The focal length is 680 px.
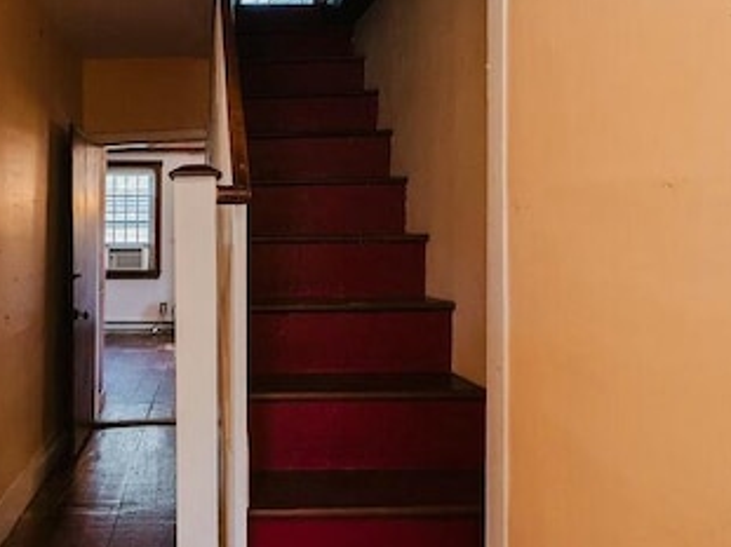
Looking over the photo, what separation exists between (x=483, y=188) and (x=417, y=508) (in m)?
1.00

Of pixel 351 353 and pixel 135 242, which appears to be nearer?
pixel 351 353

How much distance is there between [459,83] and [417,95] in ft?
1.34

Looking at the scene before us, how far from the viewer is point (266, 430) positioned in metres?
2.11

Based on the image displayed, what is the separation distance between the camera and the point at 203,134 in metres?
4.47

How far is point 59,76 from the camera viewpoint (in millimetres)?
3654

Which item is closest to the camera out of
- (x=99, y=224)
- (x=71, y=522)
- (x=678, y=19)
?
(x=678, y=19)

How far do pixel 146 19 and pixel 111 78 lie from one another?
3.16 feet

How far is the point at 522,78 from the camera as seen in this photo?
1.47 m

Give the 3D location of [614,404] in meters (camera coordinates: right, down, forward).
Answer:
(0.37, 0.20, 1.18)

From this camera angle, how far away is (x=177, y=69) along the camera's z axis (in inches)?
174

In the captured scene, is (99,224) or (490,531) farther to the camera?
(99,224)

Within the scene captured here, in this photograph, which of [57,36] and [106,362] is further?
[106,362]

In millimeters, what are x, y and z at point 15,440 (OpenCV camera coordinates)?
(-1600, 774, 2891)

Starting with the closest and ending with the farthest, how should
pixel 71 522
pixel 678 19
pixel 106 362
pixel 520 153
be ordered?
pixel 678 19
pixel 520 153
pixel 71 522
pixel 106 362

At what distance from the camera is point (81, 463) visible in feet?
12.3

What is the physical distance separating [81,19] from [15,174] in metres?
1.17

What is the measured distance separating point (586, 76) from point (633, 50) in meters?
0.13

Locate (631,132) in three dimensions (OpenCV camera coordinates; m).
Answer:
(0.38, -0.21, 1.12)

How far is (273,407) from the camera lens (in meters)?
2.10

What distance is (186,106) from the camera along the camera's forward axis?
442 cm

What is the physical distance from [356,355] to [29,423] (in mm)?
1796

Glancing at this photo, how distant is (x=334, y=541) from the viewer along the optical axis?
1.89 m
